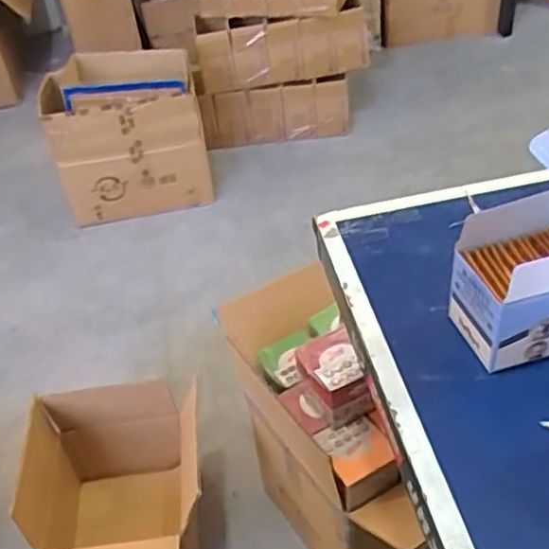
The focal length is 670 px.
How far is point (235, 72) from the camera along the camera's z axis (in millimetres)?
2432

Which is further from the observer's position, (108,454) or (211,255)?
(211,255)

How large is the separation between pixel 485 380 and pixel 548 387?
0.049 m

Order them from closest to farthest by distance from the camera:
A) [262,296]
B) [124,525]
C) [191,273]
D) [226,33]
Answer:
[262,296] < [124,525] < [191,273] < [226,33]

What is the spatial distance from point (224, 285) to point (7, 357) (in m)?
0.639

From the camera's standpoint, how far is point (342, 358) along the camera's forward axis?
38.74 inches

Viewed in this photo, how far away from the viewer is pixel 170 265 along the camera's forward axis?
2060 mm

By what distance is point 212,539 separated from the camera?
132.2cm

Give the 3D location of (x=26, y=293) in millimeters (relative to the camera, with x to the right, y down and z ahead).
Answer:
(-733, 59, 1982)

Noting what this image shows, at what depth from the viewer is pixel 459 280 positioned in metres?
0.578

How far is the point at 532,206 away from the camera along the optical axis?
0.566 meters

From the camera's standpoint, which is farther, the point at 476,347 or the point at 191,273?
the point at 191,273

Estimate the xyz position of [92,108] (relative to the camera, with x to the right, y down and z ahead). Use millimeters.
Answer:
(-548, -495, 2068)

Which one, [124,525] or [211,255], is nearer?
[124,525]

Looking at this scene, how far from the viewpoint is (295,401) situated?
105.7cm

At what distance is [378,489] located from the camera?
0.976 meters

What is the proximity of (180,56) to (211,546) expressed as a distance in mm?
1488

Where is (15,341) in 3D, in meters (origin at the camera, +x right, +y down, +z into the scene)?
(-0.728, 0.189, 1.877)

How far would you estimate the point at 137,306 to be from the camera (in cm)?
193.8

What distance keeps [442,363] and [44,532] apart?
86.1 centimetres

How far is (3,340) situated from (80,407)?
2.317 feet

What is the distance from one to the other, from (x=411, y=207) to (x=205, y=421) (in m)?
0.936

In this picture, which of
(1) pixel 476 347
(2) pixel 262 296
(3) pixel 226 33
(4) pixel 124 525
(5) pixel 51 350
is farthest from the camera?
(3) pixel 226 33
